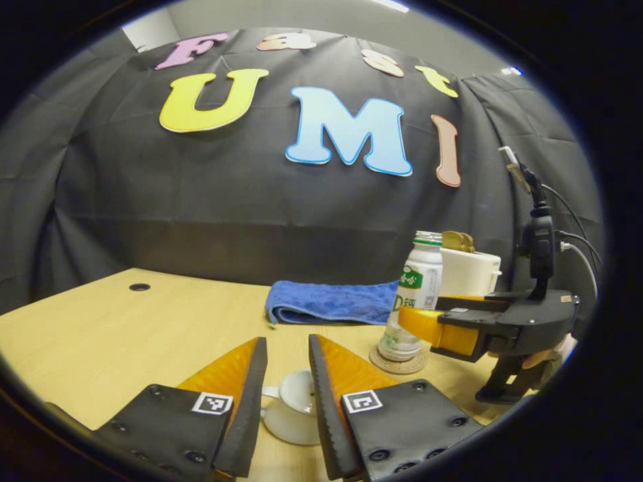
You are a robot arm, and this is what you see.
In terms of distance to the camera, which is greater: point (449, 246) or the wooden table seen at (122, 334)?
point (449, 246)
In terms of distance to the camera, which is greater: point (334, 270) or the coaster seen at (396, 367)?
point (334, 270)
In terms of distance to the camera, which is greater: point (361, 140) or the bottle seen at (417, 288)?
point (361, 140)
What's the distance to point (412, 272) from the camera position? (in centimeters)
24 centimeters
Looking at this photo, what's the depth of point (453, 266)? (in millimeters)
461 millimeters
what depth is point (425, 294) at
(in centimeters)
23 centimeters
